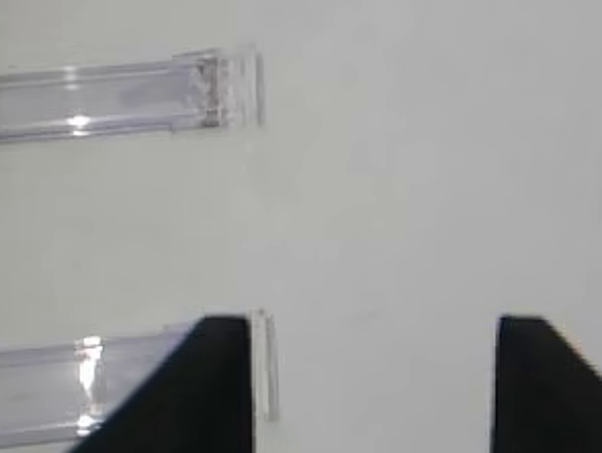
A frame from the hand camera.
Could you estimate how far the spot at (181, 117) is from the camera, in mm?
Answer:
~406 mm
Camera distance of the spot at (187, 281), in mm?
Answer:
~367 mm
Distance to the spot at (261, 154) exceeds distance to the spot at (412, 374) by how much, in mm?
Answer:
~53 mm
